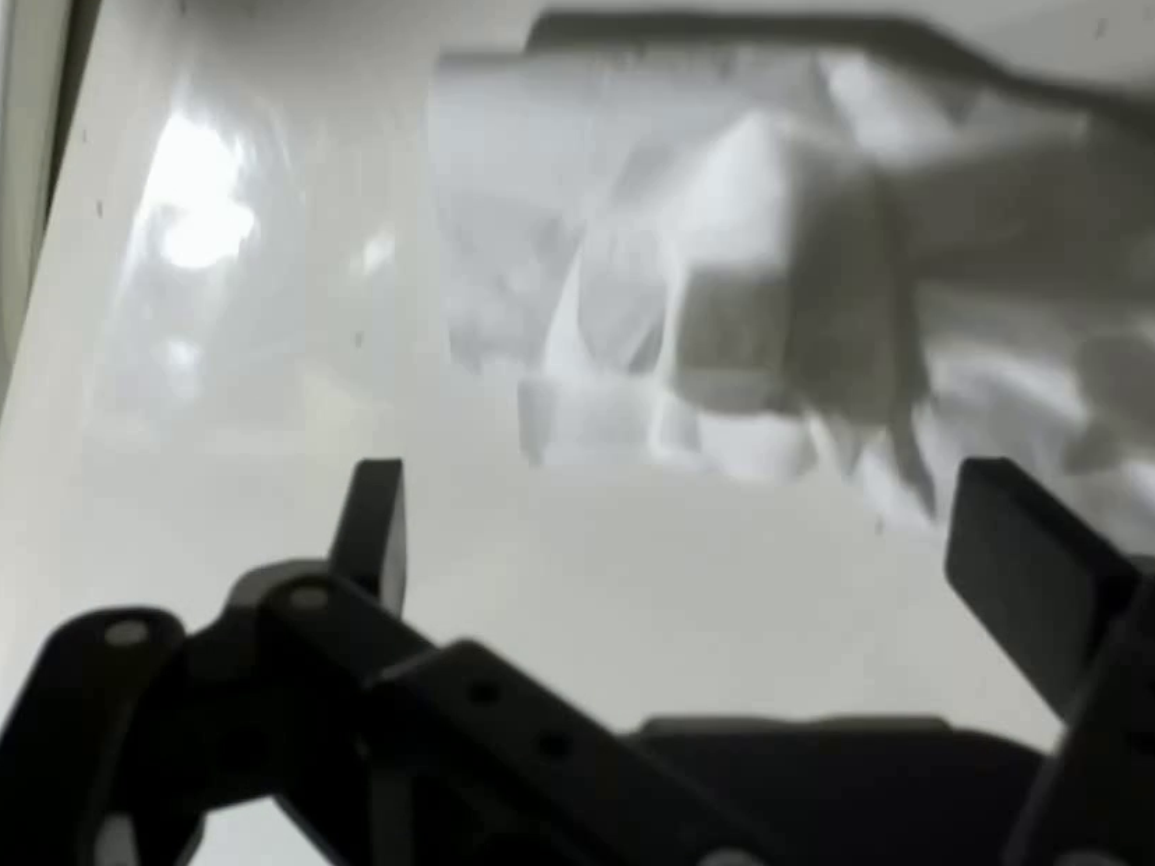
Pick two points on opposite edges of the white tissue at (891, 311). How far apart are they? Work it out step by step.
True size ≈ 8.2 cm
Endpoints: (860, 489), (933, 76)
Size in the image = √((933 - 860)² + (489 - 76)²) = 419 px
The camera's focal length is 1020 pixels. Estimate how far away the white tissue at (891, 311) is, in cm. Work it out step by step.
Depth = focal length × true size / size in the image = 1020 × 8.2 / 419 = 20.0 cm
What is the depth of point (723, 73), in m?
0.186
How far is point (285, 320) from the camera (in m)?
0.233
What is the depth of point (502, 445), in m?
0.231
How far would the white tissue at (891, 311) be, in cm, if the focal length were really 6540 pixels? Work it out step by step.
Depth = focal length × true size / size in the image = 6540 × 8.2 / 419 = 128.0 cm
